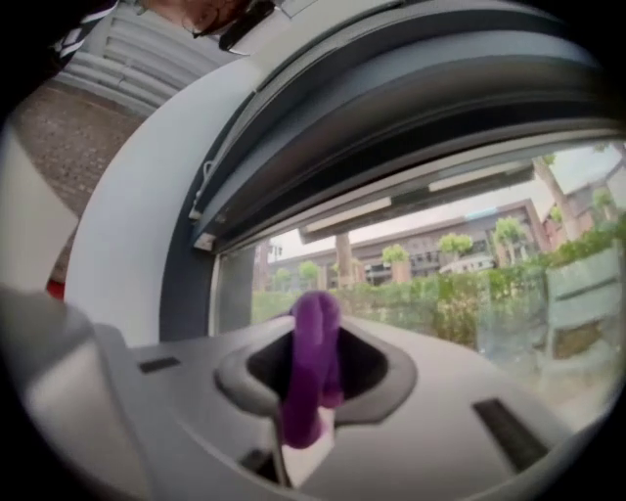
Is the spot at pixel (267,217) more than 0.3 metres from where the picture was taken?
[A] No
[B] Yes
A
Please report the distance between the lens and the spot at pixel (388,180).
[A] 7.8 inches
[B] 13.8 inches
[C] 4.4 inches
C
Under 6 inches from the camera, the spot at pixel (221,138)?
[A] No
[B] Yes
A
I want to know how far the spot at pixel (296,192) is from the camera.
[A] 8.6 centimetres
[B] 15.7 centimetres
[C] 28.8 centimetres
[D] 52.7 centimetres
B
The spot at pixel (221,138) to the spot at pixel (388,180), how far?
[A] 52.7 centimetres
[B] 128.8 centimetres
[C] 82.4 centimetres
A
